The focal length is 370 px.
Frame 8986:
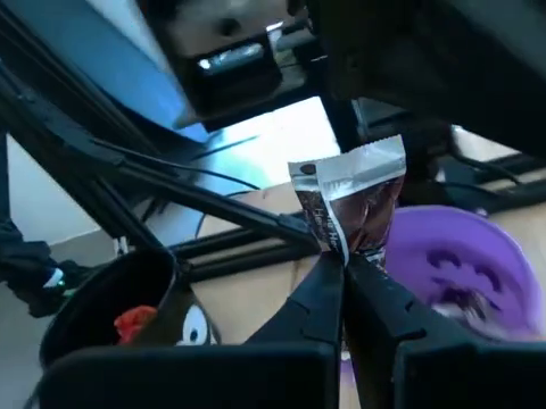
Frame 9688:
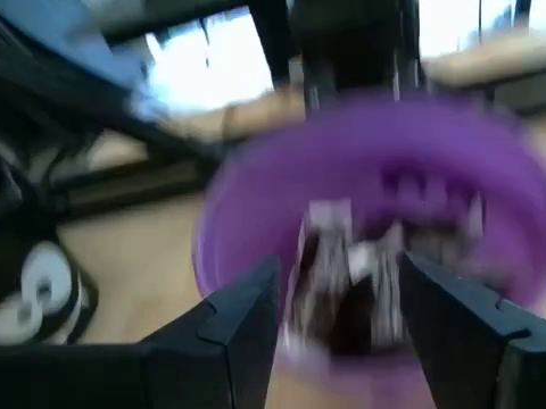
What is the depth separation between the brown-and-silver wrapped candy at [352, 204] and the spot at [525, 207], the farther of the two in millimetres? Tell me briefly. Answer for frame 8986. Close to 275 millimeters.
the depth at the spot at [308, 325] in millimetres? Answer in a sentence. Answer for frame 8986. Its depth is about 63 millimeters.
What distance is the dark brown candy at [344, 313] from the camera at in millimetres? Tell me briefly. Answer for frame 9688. Looks like 171 millimeters.
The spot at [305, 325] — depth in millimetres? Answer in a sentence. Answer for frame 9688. That's 170 millimeters.
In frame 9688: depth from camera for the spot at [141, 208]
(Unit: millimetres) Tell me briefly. 397 millimeters from the camera.
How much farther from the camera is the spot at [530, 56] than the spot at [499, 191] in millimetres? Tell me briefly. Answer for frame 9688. Just about 192 millimeters.
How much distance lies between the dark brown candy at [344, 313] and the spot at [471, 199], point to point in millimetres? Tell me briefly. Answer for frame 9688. About 89 millimeters apart.
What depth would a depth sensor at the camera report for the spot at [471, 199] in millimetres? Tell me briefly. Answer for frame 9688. 183 millimeters.
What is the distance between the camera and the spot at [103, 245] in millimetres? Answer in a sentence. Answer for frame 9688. Its depth is about 375 millimeters.
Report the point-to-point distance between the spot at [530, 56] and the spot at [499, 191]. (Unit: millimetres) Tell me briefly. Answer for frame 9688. Approximately 291 millimeters.
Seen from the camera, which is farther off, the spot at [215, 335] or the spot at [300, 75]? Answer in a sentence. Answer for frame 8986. The spot at [300, 75] is farther.
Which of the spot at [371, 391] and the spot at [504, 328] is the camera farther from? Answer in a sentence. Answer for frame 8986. My answer is the spot at [504, 328].
